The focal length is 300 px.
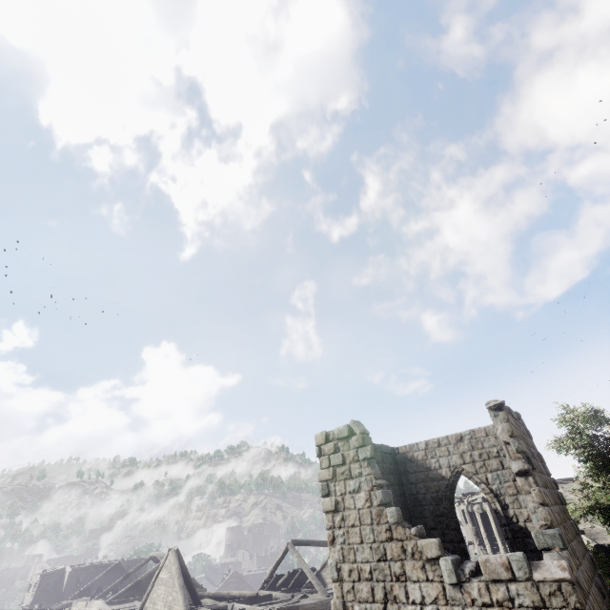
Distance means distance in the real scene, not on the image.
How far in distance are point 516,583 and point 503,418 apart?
4029mm

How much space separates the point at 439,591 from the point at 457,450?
6.65m

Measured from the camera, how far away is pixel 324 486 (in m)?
10.3

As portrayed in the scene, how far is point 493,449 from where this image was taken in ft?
40.2

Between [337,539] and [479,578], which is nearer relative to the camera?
[479,578]

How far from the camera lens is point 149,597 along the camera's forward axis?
20016 millimetres

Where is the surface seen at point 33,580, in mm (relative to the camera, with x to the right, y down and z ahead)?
(-33229, 33813, 37375)

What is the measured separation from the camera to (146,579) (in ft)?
88.1

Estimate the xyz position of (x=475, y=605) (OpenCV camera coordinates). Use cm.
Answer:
(380, 672, 682)

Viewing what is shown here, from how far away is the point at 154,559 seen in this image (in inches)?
1235

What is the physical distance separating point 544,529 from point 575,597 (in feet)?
4.28

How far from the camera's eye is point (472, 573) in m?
7.08

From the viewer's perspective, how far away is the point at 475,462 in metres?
12.5

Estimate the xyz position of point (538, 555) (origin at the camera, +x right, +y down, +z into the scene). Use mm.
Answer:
(7894, 8440, 10289)

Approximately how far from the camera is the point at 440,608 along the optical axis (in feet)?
23.5

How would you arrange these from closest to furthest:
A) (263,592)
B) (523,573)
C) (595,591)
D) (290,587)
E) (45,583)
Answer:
1. (523,573)
2. (595,591)
3. (263,592)
4. (290,587)
5. (45,583)

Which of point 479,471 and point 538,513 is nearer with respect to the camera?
point 538,513

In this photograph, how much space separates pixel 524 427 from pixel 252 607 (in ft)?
62.8

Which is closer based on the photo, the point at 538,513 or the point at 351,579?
the point at 538,513

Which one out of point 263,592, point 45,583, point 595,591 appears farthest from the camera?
point 45,583

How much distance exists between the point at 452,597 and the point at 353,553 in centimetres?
273

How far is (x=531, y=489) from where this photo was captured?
7.86 metres

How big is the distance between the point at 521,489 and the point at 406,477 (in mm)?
6473
